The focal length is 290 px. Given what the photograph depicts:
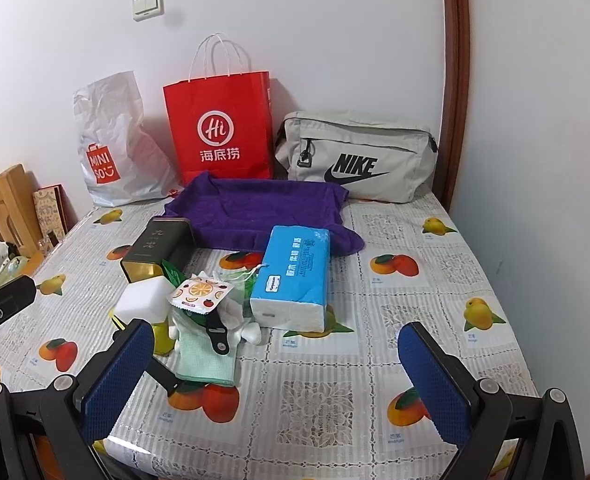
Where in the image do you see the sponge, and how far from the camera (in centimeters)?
(144, 300), 28.9 centimeters

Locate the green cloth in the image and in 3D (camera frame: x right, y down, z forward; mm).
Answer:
[204,356], at (-102, 134, 298)

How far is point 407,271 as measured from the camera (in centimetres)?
44.0

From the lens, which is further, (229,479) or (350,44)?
(350,44)

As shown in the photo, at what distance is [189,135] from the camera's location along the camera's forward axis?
60.6 cm

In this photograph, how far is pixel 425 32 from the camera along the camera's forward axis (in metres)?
0.554

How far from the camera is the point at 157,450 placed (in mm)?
214

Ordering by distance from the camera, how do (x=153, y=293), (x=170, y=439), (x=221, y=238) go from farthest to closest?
(x=221, y=238), (x=153, y=293), (x=170, y=439)

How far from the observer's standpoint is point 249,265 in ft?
1.511

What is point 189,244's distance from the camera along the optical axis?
465 millimetres

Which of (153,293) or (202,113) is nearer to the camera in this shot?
(153,293)

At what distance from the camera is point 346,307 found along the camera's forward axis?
38.6cm

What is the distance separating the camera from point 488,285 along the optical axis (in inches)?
15.83

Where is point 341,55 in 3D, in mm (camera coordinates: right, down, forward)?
(124, -461, 607)

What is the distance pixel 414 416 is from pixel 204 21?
86.8 centimetres

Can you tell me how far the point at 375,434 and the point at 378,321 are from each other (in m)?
0.157

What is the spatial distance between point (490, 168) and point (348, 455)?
0.662 meters

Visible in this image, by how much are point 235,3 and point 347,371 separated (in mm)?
789

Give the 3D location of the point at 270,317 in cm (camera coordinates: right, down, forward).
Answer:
(-2.9, 9.6, 34.6)
